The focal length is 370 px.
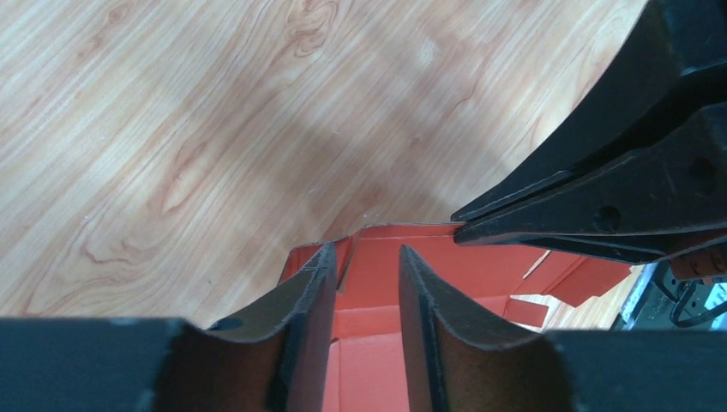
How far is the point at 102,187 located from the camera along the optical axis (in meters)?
0.203

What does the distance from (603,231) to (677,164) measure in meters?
0.032

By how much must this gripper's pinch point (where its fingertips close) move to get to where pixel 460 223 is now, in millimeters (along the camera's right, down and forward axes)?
(43, -11, 21)

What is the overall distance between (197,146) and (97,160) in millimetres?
52

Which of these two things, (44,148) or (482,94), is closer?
(44,148)

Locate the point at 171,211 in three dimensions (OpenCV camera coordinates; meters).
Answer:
(-0.116, 0.001, 0.215)

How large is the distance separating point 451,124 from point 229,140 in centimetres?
15.6

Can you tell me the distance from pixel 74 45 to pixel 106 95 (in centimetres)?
2.9

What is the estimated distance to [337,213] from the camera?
249mm

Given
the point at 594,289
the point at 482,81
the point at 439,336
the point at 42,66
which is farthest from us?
the point at 482,81

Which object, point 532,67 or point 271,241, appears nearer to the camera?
point 271,241

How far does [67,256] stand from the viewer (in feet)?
0.650

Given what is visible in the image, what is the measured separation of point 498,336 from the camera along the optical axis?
0.222ft

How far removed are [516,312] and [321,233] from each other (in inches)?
5.83

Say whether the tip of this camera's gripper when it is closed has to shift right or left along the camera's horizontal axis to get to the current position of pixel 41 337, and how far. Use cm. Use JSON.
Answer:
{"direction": "left", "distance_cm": 2.8}

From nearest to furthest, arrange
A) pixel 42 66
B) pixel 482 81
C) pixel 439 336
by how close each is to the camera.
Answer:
pixel 439 336 < pixel 42 66 < pixel 482 81

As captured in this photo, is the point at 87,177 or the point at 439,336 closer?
the point at 439,336

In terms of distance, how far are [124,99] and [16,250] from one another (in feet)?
0.315

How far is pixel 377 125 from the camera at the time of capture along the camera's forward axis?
25.6 cm

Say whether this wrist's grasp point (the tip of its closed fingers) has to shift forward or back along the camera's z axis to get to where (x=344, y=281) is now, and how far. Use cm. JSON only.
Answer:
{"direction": "forward", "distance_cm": 3.4}

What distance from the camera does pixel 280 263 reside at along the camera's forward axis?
0.780 feet

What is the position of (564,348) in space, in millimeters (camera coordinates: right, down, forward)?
(17, 12, 33)

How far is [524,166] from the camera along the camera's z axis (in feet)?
0.444

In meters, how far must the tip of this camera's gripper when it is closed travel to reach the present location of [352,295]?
0.067

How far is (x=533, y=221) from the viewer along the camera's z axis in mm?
132

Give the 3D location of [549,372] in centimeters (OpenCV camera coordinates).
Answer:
(1.6, 1.5, 3.3)

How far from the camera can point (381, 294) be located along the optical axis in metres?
0.215
